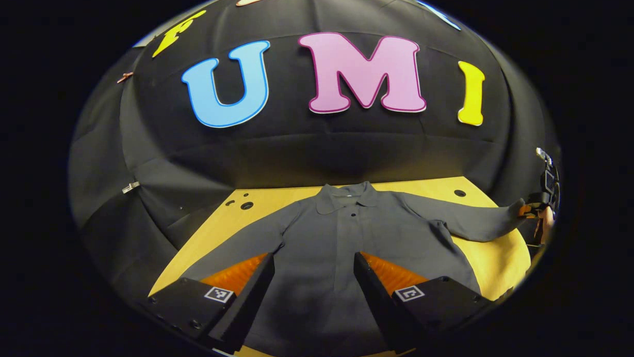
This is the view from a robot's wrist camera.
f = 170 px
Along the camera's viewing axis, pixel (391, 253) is 29.6 cm out.
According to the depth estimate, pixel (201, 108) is 42.0 cm from the camera.
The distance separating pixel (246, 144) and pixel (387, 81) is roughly 50.3 cm.
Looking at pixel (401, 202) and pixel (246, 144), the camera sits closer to pixel (401, 202).
